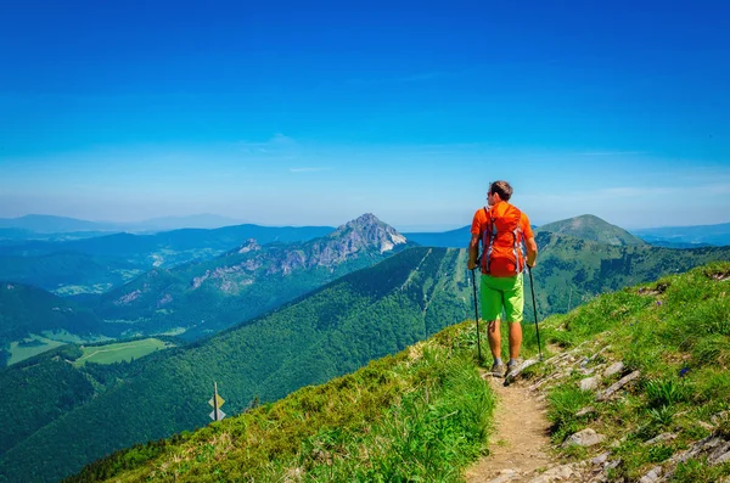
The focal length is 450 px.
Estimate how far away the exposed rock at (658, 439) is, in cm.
505.5
